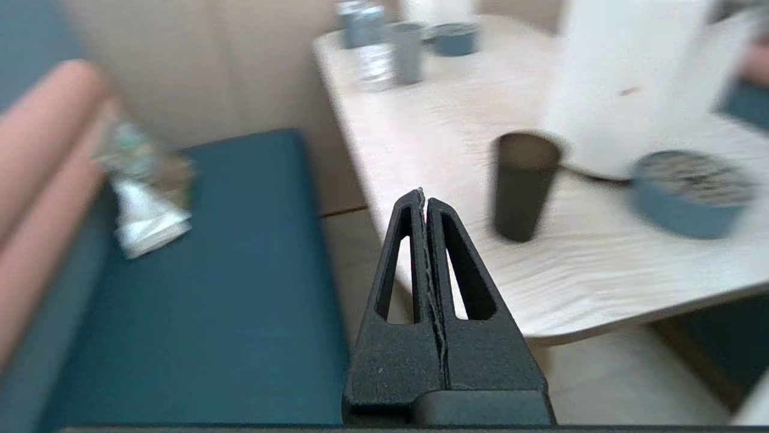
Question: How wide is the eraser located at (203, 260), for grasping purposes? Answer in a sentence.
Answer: I can't see the eraser here.

Question: Give the pixel coordinates of any cup.
Answer: (522, 183)

